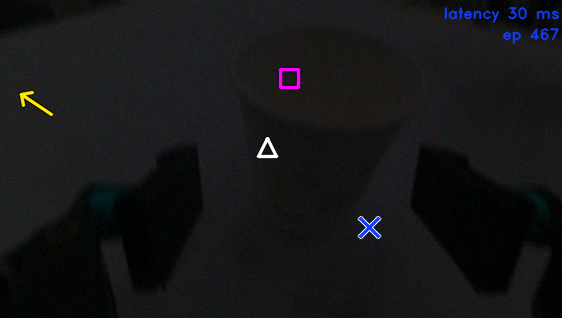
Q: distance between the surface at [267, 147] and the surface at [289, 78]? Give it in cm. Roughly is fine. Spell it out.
Five centimetres
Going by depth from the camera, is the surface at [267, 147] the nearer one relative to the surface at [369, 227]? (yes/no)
Yes
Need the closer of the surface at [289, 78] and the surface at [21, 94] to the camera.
The surface at [289, 78]
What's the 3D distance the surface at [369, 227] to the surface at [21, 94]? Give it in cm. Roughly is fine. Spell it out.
Twenty-seven centimetres
